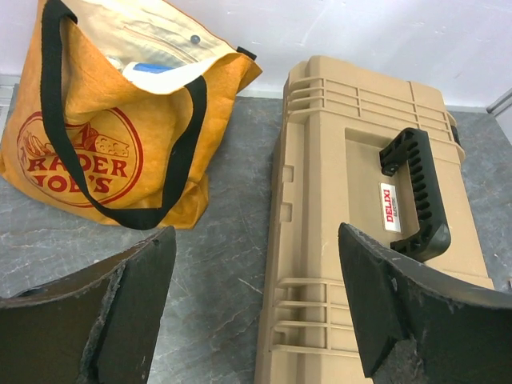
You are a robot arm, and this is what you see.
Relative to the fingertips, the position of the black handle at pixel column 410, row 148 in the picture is higher.
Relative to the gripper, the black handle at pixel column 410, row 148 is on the right.
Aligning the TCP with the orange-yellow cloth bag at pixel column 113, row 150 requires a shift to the left.
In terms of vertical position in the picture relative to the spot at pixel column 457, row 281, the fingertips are further up.
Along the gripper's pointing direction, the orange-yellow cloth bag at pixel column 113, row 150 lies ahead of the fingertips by 0.192 m.
